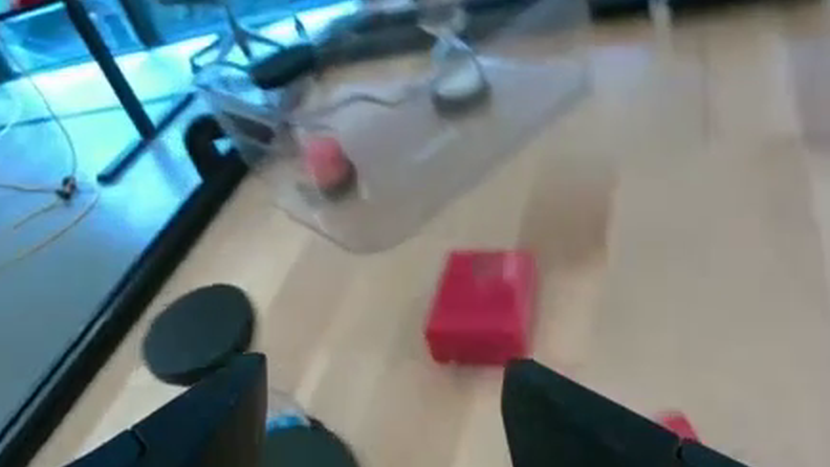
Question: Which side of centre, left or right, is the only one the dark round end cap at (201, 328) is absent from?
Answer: Right

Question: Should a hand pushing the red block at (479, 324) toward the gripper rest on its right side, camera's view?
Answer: Yes

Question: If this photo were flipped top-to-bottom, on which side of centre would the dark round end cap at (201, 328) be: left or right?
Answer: Left

